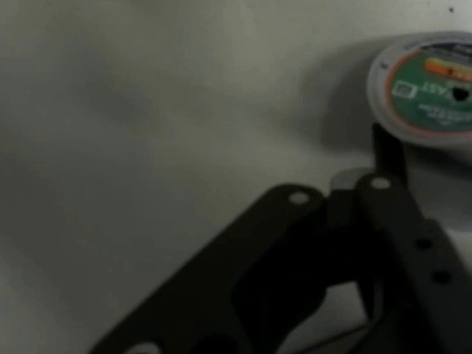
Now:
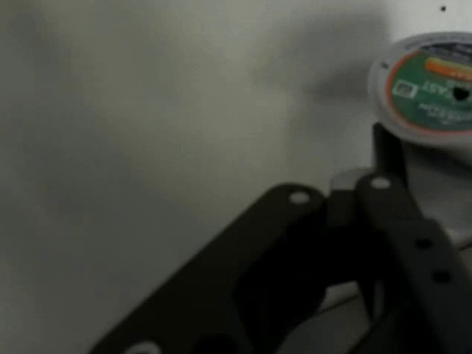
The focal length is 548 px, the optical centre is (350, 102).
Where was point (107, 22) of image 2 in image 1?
[35, 28]
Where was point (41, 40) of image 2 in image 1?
out of view
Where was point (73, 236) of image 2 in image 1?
[1, 271]
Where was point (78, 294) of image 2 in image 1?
[8, 335]
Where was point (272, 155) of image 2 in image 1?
[232, 182]
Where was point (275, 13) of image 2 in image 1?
[236, 22]
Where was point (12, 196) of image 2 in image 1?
out of view
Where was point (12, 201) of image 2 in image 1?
out of view
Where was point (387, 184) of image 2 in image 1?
on the gripper
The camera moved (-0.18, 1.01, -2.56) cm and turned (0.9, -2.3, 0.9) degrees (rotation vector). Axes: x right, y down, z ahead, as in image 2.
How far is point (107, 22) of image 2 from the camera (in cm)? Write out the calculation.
Match in image 1: (35, 28)
Lens distortion: small
Corrected for the turn = (35, 28) rotated by (-0.9, 2.3, -0.9) degrees = (63, 43)
Shift in x = 63 - 107 = -44 px
Pixels from centre = 63 - 350 = -287 px
Depth = (focal length × move right - pixels from centre × move ahead) / shift = (548 × (-0.18) - (-287) × (-2.56)) / (-44) = (-98.64 - 734.72) / (-44) = -833.36 / (-44) = 18.9 cm
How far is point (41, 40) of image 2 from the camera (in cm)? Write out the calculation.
Match in image 1: out of view, so can't triangulate
Estimated depth ≈ 19.0 cm
